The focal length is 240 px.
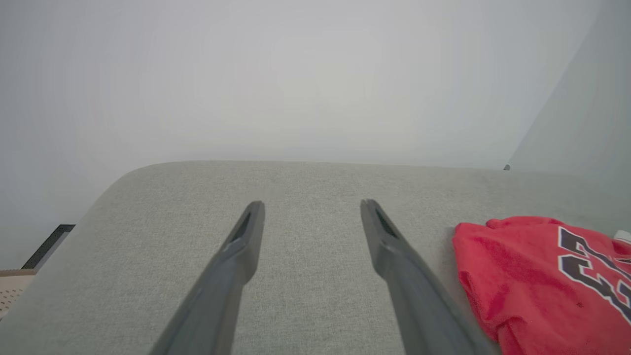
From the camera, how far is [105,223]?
321 millimetres

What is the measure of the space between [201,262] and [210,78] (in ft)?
1.253

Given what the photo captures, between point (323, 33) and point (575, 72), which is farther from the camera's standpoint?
point (575, 72)

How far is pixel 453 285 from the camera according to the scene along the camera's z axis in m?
0.262

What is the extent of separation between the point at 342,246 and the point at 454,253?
0.141 metres

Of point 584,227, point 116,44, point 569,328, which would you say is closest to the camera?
point 569,328

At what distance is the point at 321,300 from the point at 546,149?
38.77 inches

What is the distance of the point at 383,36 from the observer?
0.509 m

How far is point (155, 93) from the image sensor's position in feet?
1.639

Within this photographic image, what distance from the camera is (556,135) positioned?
0.771 meters

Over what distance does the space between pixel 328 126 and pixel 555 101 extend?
69.3 cm

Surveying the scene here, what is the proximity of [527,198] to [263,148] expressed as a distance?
0.544 meters

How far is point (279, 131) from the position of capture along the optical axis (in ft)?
1.936

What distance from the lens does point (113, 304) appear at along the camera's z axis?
0.230 metres

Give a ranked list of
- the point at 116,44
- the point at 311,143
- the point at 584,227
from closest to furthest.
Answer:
1. the point at 584,227
2. the point at 116,44
3. the point at 311,143

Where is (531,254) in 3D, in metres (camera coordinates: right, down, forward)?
(0.234, 0.090, 0.251)

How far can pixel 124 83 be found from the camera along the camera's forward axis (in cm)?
48.0

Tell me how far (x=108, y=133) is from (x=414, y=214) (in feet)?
2.131

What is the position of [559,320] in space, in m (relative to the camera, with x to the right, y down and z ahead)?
(0.209, 0.127, 0.192)

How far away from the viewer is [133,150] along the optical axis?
0.564 meters

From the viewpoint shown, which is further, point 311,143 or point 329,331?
point 311,143

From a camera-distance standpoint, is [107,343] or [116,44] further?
[116,44]

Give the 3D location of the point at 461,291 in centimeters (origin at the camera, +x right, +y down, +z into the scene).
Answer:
(16.0, 13.1, 25.9)
